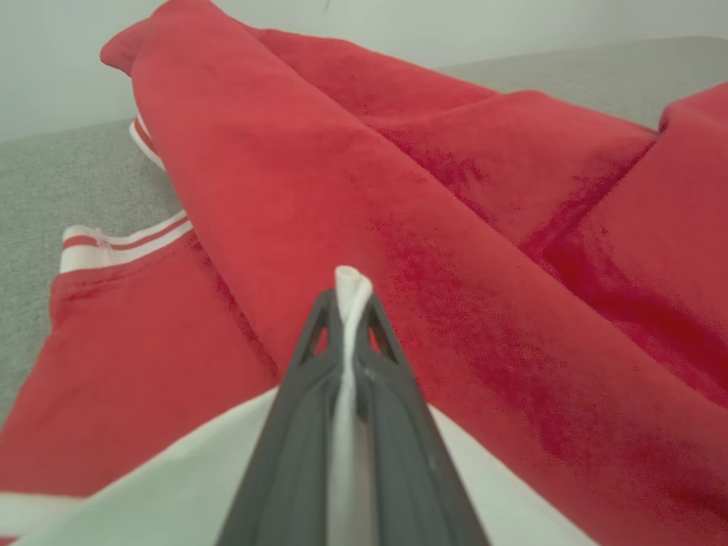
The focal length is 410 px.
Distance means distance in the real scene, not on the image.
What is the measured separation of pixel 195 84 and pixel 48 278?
95 millimetres

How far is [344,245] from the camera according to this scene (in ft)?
0.436

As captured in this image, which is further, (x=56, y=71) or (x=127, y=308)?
(x=56, y=71)

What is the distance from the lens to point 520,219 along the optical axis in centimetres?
15.7

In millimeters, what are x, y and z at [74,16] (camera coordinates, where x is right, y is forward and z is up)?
(-231, 306, 207)

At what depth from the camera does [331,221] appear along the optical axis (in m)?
0.137

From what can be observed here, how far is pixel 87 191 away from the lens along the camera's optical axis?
0.592 feet

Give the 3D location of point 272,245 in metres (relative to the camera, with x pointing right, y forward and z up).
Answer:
(-0.029, 0.130, 0.009)

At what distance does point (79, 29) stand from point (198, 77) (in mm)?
249

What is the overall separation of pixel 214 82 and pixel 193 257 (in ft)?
0.239

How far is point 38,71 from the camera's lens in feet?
1.033

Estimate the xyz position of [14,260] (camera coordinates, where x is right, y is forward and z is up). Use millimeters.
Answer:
(-134, 144, 5)

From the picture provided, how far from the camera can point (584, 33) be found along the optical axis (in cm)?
59.4

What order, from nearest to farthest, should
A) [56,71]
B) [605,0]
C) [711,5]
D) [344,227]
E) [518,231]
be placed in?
[344,227], [518,231], [56,71], [605,0], [711,5]

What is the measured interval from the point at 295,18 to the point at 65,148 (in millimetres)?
274

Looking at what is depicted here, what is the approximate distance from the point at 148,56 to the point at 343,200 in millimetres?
119

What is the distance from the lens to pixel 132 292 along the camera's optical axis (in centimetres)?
14.5

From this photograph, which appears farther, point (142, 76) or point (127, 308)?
point (142, 76)

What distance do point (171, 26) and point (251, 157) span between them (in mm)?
96

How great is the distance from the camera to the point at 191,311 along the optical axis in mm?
139

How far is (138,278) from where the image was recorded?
0.488 ft

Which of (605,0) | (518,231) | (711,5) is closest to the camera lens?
(518,231)

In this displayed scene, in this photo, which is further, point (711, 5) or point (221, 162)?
point (711, 5)
